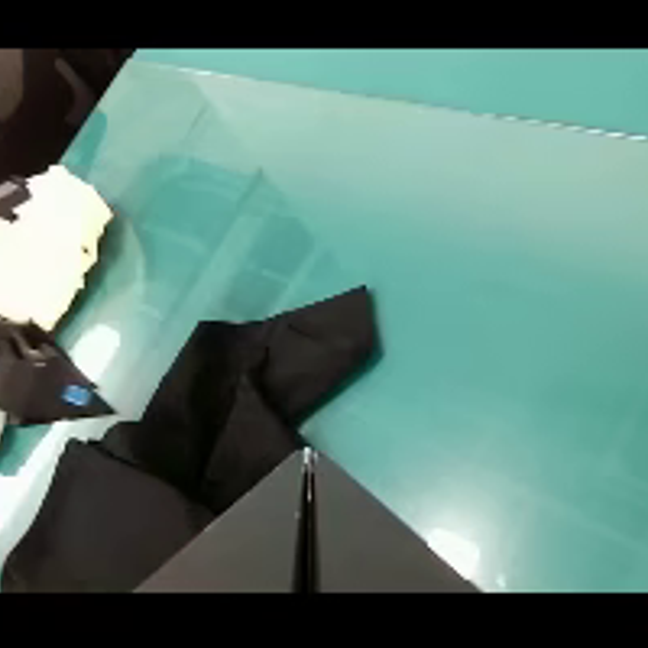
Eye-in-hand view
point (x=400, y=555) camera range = 11.5 cm
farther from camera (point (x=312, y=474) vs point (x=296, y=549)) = Point (x=312, y=474)
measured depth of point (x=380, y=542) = 12.0 cm
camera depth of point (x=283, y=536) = 12.1 cm
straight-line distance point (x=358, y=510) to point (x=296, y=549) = 1.6 cm
